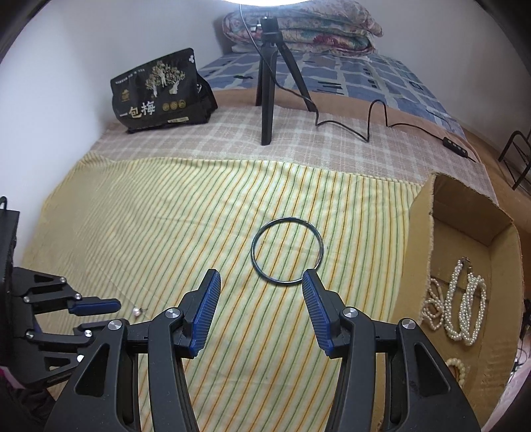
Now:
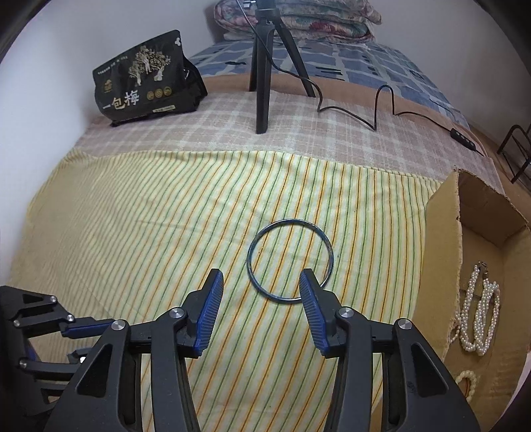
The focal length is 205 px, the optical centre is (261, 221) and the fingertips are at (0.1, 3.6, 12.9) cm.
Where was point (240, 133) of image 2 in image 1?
[247, 144]
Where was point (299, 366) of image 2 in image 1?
[292, 340]
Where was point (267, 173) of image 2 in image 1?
[270, 179]
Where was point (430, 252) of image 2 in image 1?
[411, 246]
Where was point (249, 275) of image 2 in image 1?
[252, 262]
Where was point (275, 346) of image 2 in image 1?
[272, 322]
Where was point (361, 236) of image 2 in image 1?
[349, 232]
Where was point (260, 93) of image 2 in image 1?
[264, 109]
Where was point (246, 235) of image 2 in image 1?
[251, 230]
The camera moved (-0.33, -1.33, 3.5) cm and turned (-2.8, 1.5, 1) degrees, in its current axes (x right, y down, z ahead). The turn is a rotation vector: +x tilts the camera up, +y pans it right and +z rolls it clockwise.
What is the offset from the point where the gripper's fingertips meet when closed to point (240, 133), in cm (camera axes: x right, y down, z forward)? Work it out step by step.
Same point in image 1: (247, 144)
Lens distortion: small
Without the rotation = (247, 144) rotated by (2.8, -1.5, -1) degrees = (240, 132)
Disparity in y = 132 - 133 = -1 px, too small to triangulate
Estimated depth: about 24.9 cm
Right of the camera: about -2.7 cm
Down from the camera: about -11.4 cm
From the fingertips = (right, down, depth) - fingertips = (-2.7, -11.4, 24.9) - (0.1, 3.6, 12.9) = (-2.8, -15.0, 12.0) cm
Is that point where the fingertips would close? no
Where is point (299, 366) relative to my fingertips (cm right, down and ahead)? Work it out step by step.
Same point in image 1: (292, 340)
Lens distortion: too large to triangulate
Estimated depth: about 11.9 cm
Right of the camera: about 2.7 cm
Down from the camera: about 10.5 cm
From the fingertips = (right, down, depth) - fingertips = (2.7, 10.5, 11.9) - (0.1, 3.6, 12.9) = (2.6, 6.9, -1.0) cm
Is that point where the fingertips would close? no
